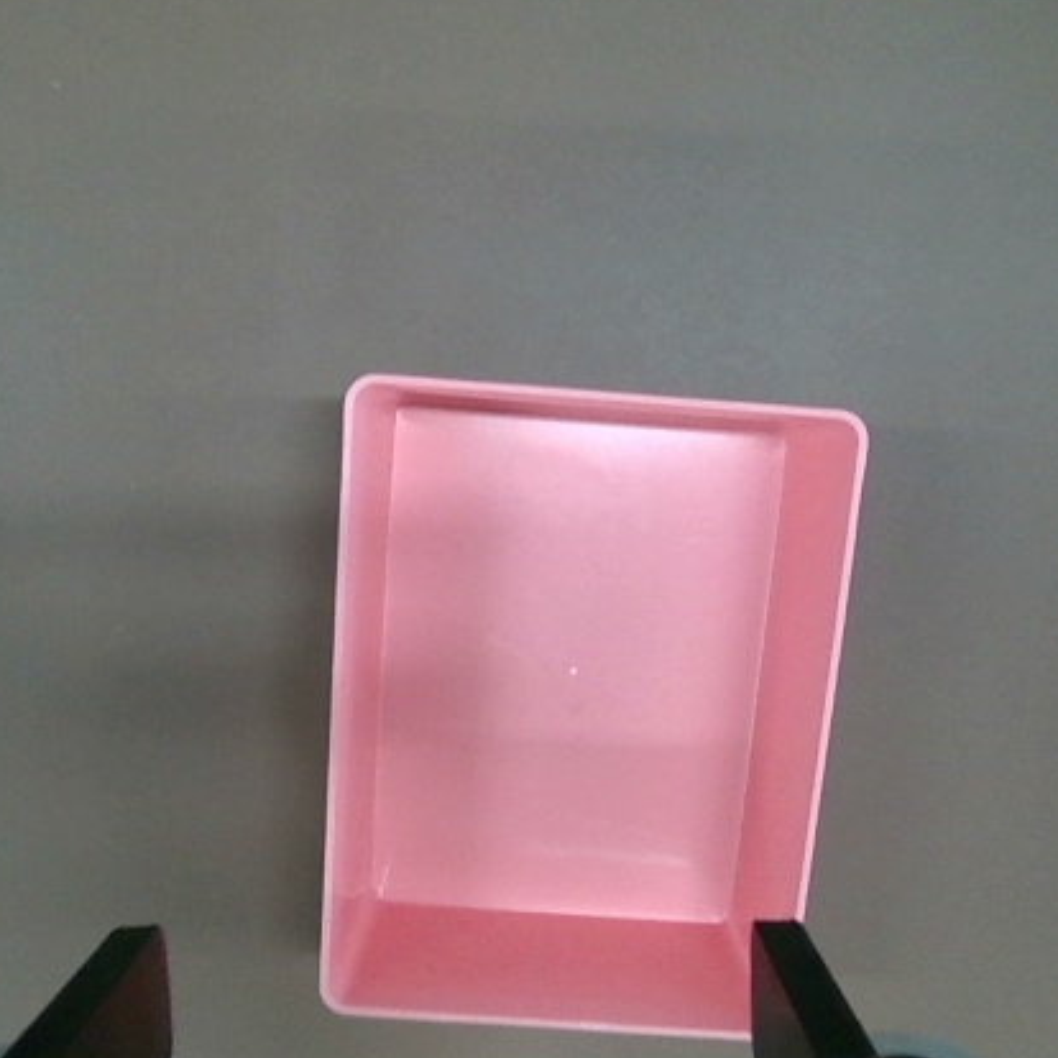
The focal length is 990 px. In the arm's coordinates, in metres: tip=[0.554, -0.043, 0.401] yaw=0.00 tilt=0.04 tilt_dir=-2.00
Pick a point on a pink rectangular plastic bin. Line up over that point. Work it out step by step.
Pink rectangular plastic bin: at (596, 581)
Where the gripper would land: (511, 574)
Gap right in the image ≈ 0.048 m
Gap up in the image ≈ -0.004 m
Image right, in the arm's axes = (cos(yaw), sin(yaw)) = (cos(0.00), sin(0.00)) = (1.000, 0.000)
Image up, in the arm's axes = (-sin(yaw), cos(yaw)) = (0.000, 1.000)
Move = gap right × image right + gap up × image up = 0.048 × (1.000, 0.000) + (-0.004) × (0.000, 1.000) = (0.048, -0.004) m
Target = tip + move = (0.554, -0.043) + (0.048, -0.004) = (0.602, -0.047) m
Length of the move = √(0.048² + (-0.004)²) = 0.048 m
Lined up before the move (within 0.02 m)? 0.048 ≥ 0.02, so no
